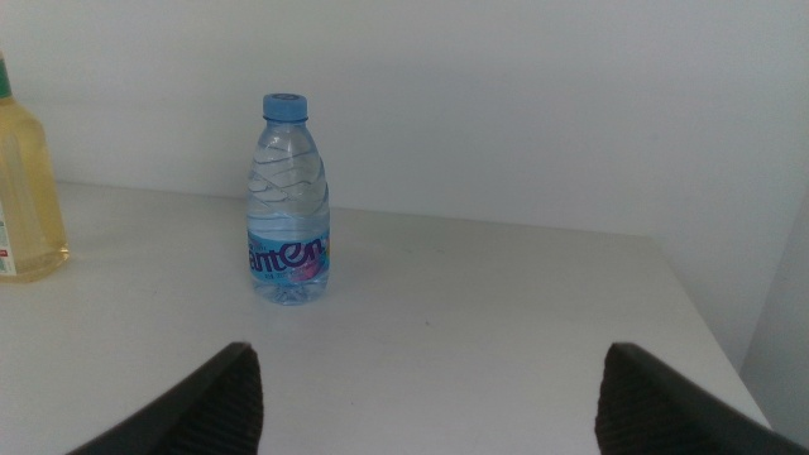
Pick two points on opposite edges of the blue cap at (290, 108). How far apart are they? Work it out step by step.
Real size ≈ 3.2 cm
Edge pixels: (263, 108), (306, 108)
Apparent size = 306 − 263 = 43 px
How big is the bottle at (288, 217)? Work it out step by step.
Real size ≈ 17.1 cm
Edge pixels: (288, 94), (288, 303)
Apparent size = 303 − 94 = 209 px
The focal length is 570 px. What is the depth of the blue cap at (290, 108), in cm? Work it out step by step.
Distance = focal length × real size ÷ apparent size = 570 × 3.2 ÷ 43 = 42.4 cm
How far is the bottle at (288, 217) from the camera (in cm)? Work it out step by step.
Distance = focal length × real size ÷ apparent size = 570 × 17.1 ÷ 209 = 46.6 cm
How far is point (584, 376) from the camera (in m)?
0.420
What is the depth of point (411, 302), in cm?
49.9
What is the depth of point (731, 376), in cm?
43.1
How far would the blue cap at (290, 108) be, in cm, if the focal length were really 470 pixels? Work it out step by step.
Distance = focal length × real size ÷ apparent size = 470 × 3.2 ÷ 43 = 35.0 cm
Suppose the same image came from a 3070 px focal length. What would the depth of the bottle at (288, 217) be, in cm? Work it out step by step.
Distance = focal length × real size ÷ apparent size = 3070 × 17.1 ÷ 209 = 251.2 cm
